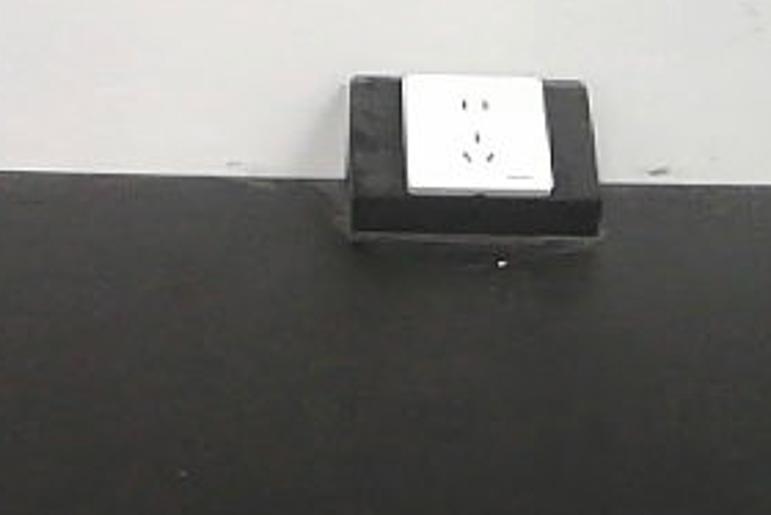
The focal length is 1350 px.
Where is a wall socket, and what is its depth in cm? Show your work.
Location: (472, 130)
Edge pixels: (406, 134), (546, 134)
Apparent span = 546 - 406 = 140 px
Physical span: about 8.4 cm
Depth = focal length * physical span / apparent span = 1350 * 8.4 / 140 = 81.0 cm
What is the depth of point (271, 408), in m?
0.613
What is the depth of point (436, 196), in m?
0.783
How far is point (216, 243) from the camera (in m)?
0.771
